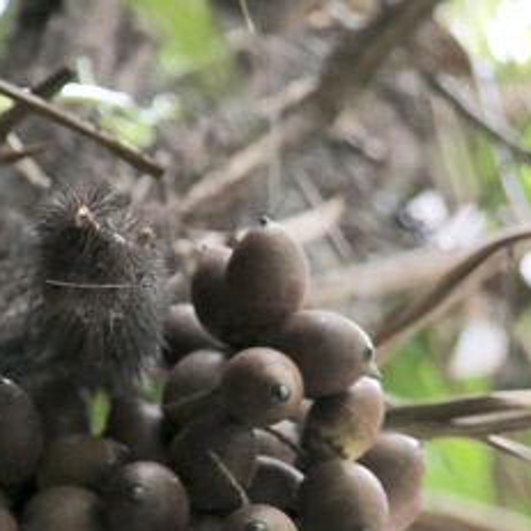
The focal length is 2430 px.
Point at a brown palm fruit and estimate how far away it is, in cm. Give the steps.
Pixel: (265, 279)
Opposite edges: (254, 334), (276, 224)
Apparent size = √((276 − 254)² + (334 − 224)²) = 112 px
Real size ≈ 4.2 cm
Depth = focal length × real size / apparent size = 2430 × 4.2 / 112 = 91.1 cm
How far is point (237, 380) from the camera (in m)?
0.876
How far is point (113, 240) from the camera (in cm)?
88.1
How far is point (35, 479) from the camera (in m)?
0.909
